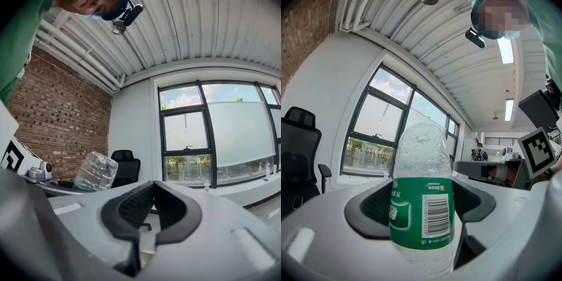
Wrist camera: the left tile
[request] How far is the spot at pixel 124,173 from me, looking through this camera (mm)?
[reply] 1173 mm
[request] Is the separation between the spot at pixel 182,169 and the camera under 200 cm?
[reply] yes
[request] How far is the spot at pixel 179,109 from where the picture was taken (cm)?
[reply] 143.3 cm
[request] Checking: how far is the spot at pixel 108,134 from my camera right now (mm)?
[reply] 1859 mm
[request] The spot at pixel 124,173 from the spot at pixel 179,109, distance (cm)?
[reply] 148.4 cm
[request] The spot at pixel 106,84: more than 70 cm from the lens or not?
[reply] yes
